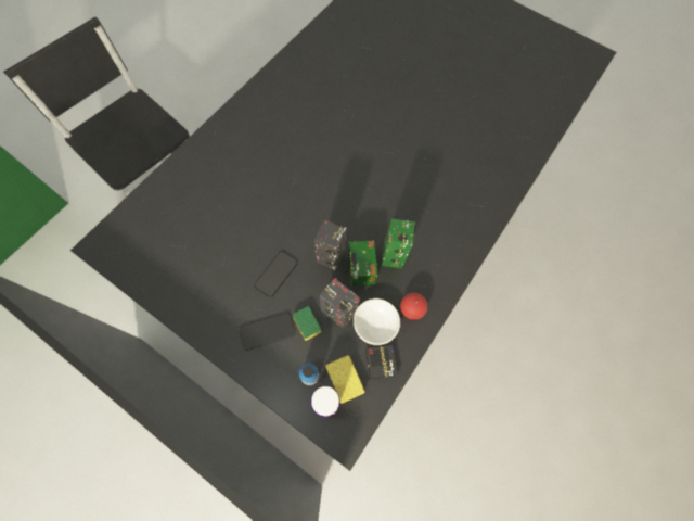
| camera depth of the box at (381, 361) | 1.25 meters. |
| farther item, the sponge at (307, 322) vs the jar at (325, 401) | The sponge. |
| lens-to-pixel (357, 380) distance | 1.22 meters. |
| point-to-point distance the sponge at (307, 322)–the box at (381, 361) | 0.25 meters. |
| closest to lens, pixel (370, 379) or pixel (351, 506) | Pixel (370, 379). |
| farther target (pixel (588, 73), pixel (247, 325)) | Pixel (588, 73). |
